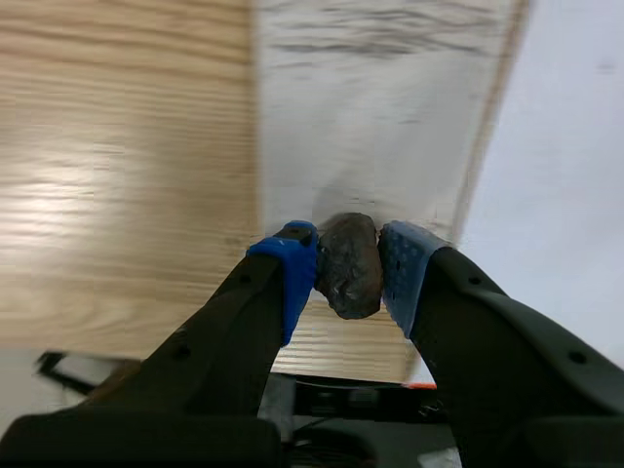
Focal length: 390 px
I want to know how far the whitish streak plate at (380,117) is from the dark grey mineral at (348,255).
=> about 45 millimeters
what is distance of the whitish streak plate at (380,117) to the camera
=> about 106 millimeters
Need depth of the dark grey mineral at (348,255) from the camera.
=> about 128 millimeters
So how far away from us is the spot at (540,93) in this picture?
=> about 103 millimeters
